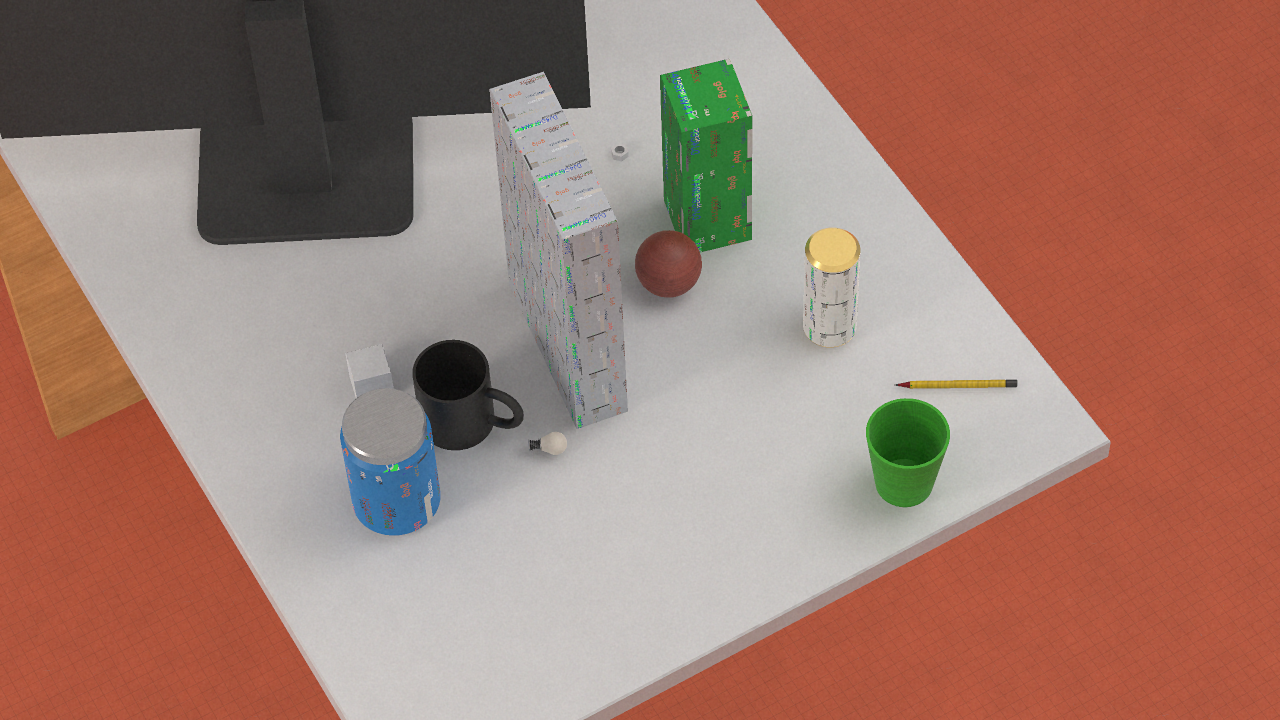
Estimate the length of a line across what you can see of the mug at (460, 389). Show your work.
Actual size ≈ 10.4 cm
Edge pixels: (439, 342), (483, 439)
Size in the image = √((483 - 439)² + (439 - 342)²) = 107 px
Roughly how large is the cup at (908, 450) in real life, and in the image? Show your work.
Actual size ≈ 10.3 cm
Edge pixels: (908, 398), (908, 506)
Size in the image = 506 - 398 = 108 px
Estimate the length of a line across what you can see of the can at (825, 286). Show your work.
Actual size ≈ 5.2 cm
Edge pixels: (804, 285), (858, 288)
Size in the image = √((858 - 804)² + (288 - 285)²) = 54 px
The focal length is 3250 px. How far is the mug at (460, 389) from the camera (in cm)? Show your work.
Distance from the camera = focal length × actual size / size in the image = 3250 × 10.4 / 107 = 315.9 cm
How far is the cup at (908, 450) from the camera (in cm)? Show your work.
Distance from the camera = focal length × actual size / size in the image = 3250 × 10.3 / 108 = 310.0 cm
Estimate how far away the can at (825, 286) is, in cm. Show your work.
Distance from the camera = focal length × actual size / size in the image = 3250 × 5.2 / 54 = 313.0 cm
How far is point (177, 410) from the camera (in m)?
3.176
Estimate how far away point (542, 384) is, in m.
3.182
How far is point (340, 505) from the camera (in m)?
3.109
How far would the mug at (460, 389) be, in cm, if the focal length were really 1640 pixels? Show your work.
Distance from the camera = focal length × actual size / size in the image = 1640 × 10.4 / 107 = 159.4 cm
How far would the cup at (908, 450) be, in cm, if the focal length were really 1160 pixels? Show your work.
Distance from the camera = focal length × actual size / size in the image = 1160 × 10.3 / 108 = 110.6 cm
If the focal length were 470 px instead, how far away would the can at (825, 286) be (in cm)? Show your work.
Distance from the camera = focal length × actual size / size in the image = 470 × 5.2 / 54 = 45.3 cm
